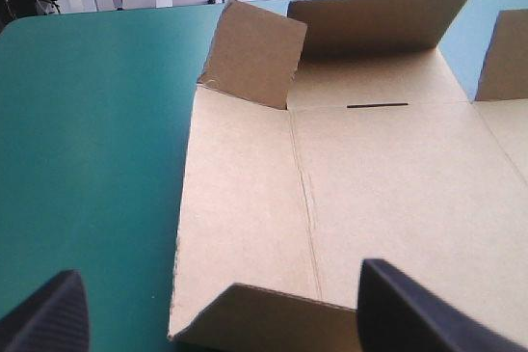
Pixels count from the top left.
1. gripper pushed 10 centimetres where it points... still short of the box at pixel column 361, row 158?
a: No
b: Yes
b
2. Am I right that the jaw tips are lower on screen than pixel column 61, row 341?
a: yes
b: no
b
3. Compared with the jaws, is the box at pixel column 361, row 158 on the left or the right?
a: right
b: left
a
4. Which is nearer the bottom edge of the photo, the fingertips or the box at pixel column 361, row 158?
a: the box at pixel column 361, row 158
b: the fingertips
b
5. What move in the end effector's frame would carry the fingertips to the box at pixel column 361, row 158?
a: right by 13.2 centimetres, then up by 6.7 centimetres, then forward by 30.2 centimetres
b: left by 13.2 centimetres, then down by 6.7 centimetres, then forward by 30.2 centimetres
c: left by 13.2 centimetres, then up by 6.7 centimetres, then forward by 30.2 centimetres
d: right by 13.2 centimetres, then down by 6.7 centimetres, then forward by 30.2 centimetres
d
